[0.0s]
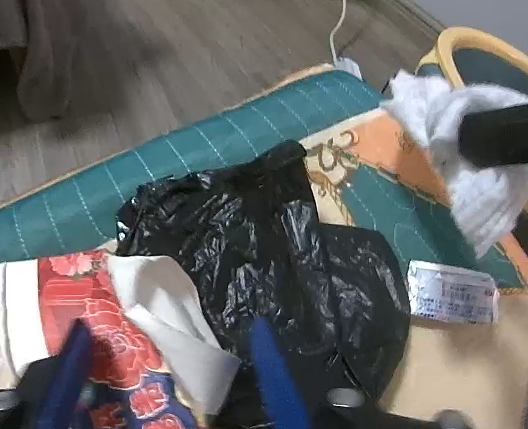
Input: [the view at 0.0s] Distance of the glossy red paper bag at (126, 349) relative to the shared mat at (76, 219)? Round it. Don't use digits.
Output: Four inches
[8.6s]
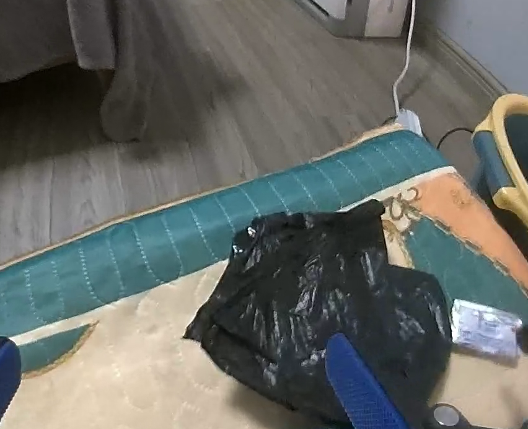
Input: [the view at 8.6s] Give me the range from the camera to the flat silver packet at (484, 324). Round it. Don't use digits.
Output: Eight inches
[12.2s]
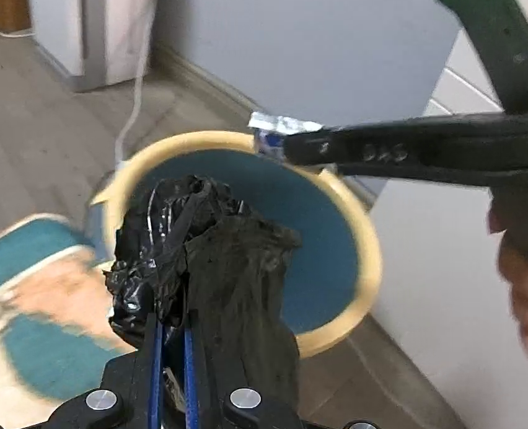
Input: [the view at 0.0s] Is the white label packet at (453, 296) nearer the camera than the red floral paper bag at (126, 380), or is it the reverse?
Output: The red floral paper bag
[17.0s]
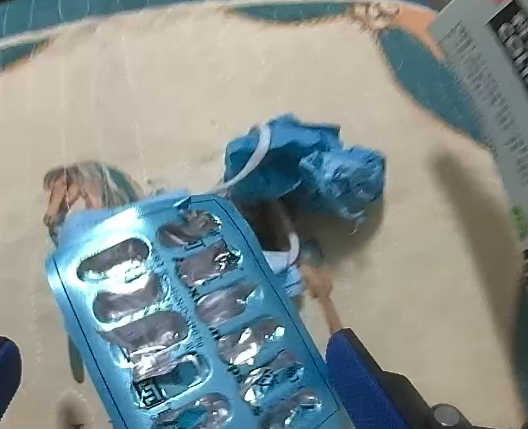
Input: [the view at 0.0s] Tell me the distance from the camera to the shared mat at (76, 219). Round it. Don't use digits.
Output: Seven inches
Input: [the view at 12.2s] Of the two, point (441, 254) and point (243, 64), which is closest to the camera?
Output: Point (441, 254)
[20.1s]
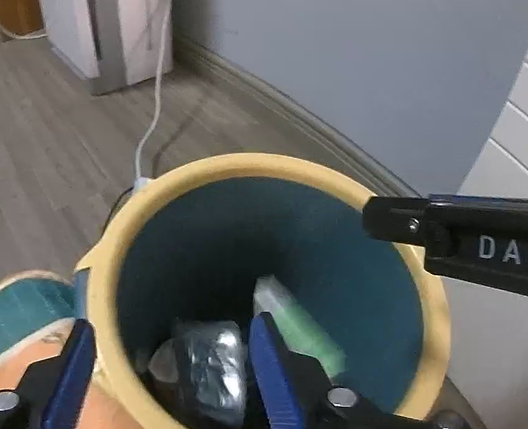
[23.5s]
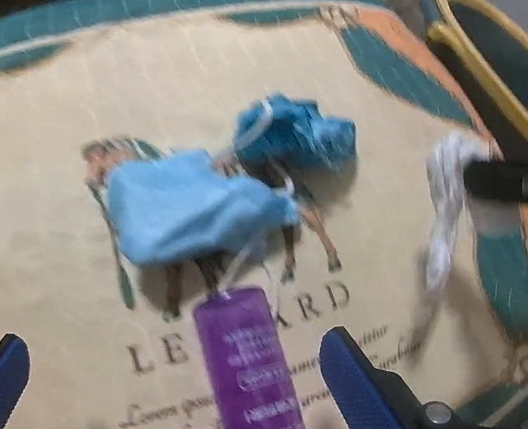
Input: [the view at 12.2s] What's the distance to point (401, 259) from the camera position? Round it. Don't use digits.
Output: Twenty-one inches
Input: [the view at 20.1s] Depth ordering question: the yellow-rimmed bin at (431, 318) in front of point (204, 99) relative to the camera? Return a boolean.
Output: True
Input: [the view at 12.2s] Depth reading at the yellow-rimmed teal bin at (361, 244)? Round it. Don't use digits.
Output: Fifteen inches
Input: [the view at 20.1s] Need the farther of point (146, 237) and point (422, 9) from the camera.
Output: Point (422, 9)
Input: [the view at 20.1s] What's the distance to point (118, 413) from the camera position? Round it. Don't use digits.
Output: Eight inches
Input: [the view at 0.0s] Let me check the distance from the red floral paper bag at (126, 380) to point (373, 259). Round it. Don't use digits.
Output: Five inches
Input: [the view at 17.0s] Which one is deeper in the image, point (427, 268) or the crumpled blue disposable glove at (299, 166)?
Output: Point (427, 268)
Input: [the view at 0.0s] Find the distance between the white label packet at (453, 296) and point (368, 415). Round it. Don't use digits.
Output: Five inches
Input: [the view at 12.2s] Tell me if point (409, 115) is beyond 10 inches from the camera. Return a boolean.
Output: True
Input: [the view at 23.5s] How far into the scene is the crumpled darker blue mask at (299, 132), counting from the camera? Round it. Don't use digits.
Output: Seven inches
